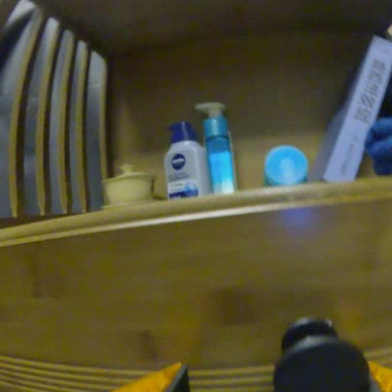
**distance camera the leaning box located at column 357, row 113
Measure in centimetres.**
32.1 centimetres

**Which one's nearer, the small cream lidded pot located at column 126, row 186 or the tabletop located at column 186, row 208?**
the tabletop

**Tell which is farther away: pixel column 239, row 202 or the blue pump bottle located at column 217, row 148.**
the blue pump bottle located at column 217, row 148

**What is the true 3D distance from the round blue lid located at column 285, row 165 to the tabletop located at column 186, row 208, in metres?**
0.093 metres

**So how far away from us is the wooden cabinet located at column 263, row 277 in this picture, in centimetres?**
13.7 centimetres

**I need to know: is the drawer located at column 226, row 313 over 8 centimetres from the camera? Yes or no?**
yes

